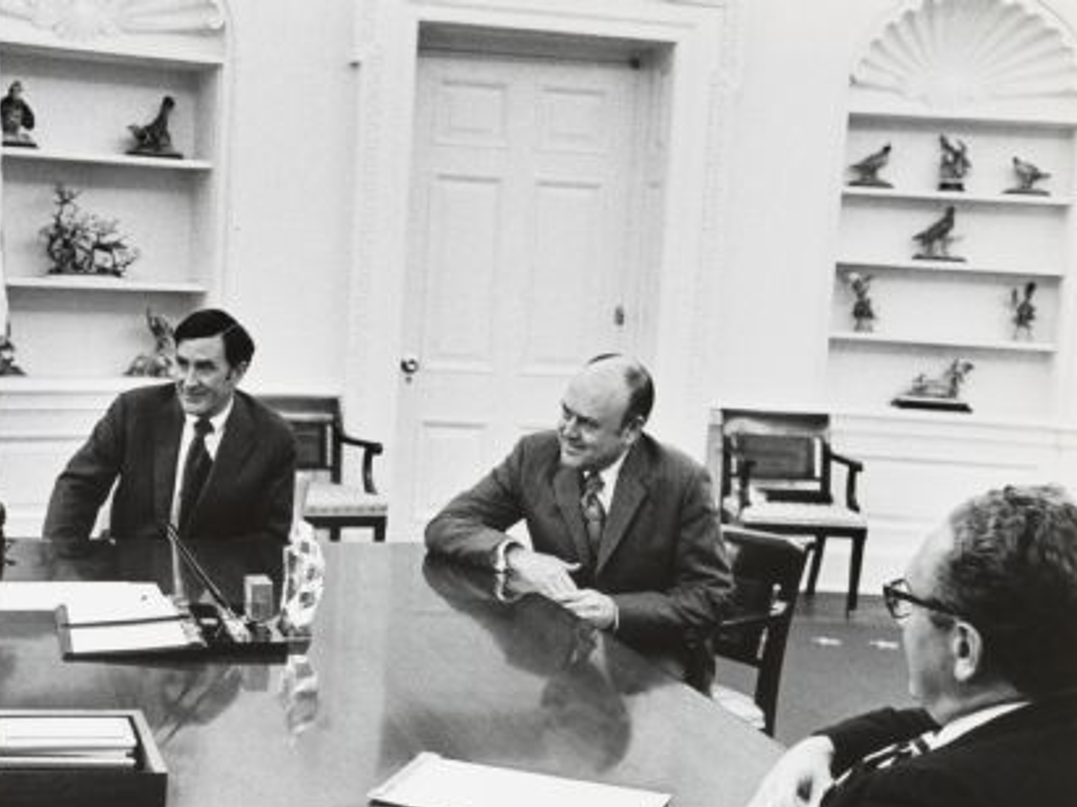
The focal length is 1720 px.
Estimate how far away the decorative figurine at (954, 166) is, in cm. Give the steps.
Opposite edges: (950, 135), (948, 192)
Actual size ≈ 25.1 cm
Size in pixels = √((950 − 948)² + (192 − 135)²) = 57 px
Depth = focal length × actual size / size in pixels = 1720 × 25.1 / 57 = 757.4 cm
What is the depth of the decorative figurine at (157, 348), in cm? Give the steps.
Opposite edges: (155, 311), (130, 377)
Actual size ≈ 29.2 cm
Size in pixels = √((155 − 130)² + (377 − 311)²) = 71 px
Depth = focal length × actual size / size in pixels = 1720 × 29.2 / 71 = 707.4 cm
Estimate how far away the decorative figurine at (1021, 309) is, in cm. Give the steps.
Opposite edges: (1023, 282), (1022, 339)
Actual size ≈ 25.6 cm
Size in pixels = √((1023 − 1022)² + (339 − 282)²) = 57 px
Depth = focal length × actual size / size in pixels = 1720 × 25.6 / 57 = 772.5 cm
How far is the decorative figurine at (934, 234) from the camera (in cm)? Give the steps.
Opposite edges: (947, 206), (947, 262)
Actual size ≈ 24.9 cm
Size in pixels = 262 − 206 = 56 px
Depth = focal length × actual size / size in pixels = 1720 × 24.9 / 56 = 764.8 cm
